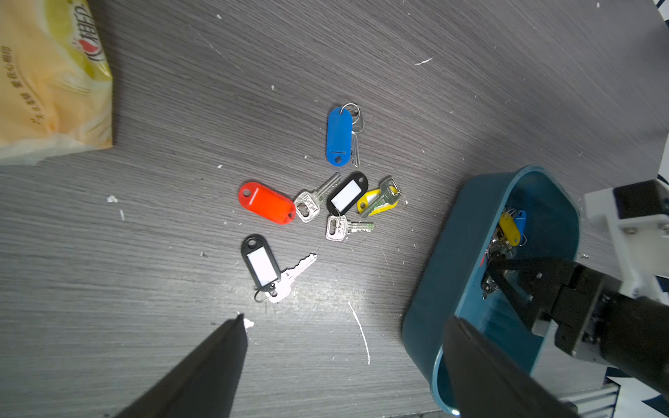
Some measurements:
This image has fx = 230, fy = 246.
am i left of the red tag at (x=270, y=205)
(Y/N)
N.

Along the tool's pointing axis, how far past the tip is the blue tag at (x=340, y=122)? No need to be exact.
0.15 meters.

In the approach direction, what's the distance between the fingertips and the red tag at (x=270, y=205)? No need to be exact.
0.11 meters.

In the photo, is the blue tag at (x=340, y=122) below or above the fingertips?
Above.

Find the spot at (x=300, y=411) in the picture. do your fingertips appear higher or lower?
Higher.

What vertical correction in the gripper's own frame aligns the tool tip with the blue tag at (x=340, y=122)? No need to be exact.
0.05 meters up.

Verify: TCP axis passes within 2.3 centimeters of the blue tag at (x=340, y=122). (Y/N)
N.

